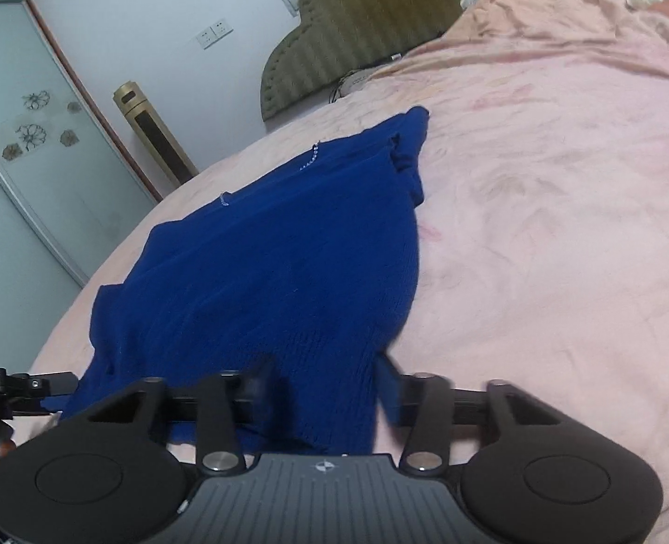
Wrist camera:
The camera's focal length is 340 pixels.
Estimate how far the blue sweater @ column 277, row 265 lies from the olive headboard @ column 365, row 28 in the physical scene. (in centimeters)
152.0
Please identify which of the surface at column 492, row 393 and the olive headboard @ column 365, row 28 is nearest the camera.
surface at column 492, row 393
depth of the surface at column 401, row 408
(in centimeters)
9.1
For this image, determine the depth of the pink bedspread @ column 560, row 200. (in centimeters)
16.5
Which sits further from the lens, the blue sweater @ column 277, row 265 or the surface at column 43, row 279?
surface at column 43, row 279
Which has the larger distance to the camera, the surface at column 540, row 276 or the surface at column 463, row 525?
surface at column 540, row 276
Between the pink bedspread @ column 560, row 200 and the surface at column 43, row 279, how far is it in centimeters?
135.1
What distance is the surface at column 131, row 204 from the camera at in centimeters?
148.0
